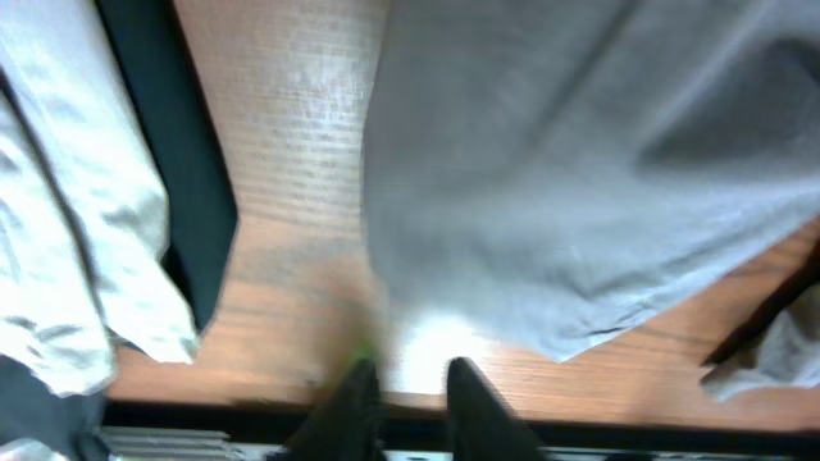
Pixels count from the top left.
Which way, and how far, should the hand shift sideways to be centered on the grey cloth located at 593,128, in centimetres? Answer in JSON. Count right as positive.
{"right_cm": 8}
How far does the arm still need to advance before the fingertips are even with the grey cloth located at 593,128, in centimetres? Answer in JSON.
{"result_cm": 11}
